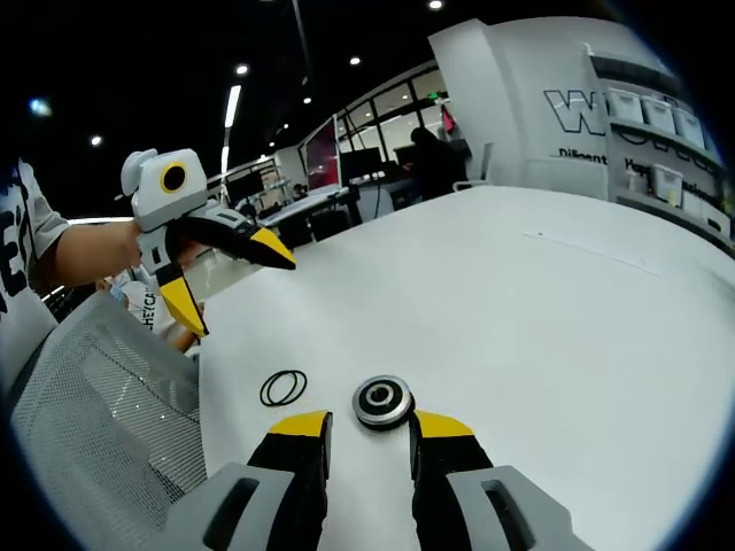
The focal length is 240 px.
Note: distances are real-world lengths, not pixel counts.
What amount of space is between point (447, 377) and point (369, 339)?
93mm

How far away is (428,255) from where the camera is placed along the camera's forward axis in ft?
1.304

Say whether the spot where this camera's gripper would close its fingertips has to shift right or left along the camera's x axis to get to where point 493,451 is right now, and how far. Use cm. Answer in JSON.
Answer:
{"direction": "right", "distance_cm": 7.4}

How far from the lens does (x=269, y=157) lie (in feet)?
14.239

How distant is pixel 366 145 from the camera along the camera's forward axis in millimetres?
3984

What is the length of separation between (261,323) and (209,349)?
0.305ft

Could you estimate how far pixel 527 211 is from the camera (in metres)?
0.518

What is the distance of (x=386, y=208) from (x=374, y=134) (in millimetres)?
2745

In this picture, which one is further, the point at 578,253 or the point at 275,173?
the point at 275,173

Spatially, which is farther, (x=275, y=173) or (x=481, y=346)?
(x=275, y=173)

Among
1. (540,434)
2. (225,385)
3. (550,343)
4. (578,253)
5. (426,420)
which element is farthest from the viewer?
(578,253)

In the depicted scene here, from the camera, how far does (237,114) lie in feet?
8.555

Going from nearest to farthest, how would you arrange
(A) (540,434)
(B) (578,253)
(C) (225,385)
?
(A) (540,434) → (C) (225,385) → (B) (578,253)

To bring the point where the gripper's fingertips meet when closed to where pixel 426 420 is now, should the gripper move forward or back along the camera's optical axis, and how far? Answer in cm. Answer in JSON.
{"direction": "back", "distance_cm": 3.6}

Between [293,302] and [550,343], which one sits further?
[293,302]

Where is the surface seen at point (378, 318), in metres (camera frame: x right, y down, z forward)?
(0.009, 0.030, 0.273)

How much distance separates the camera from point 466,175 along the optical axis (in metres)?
2.055

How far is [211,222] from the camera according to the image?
0.183 m

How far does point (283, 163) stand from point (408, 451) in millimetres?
5375

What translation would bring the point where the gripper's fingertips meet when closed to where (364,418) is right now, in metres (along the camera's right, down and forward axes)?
(-0.008, 0.022, 0.021)

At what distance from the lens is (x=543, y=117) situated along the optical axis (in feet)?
3.979

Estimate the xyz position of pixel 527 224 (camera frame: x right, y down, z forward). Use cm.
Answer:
(34.5, -14.8, 43.9)

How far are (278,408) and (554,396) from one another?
8.92 inches

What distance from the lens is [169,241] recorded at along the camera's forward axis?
0.168 m

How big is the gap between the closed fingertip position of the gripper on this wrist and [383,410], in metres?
0.029

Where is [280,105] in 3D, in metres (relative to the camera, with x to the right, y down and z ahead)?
(-1.455, -3.046, 2.907)

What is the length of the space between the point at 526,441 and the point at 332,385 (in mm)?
163
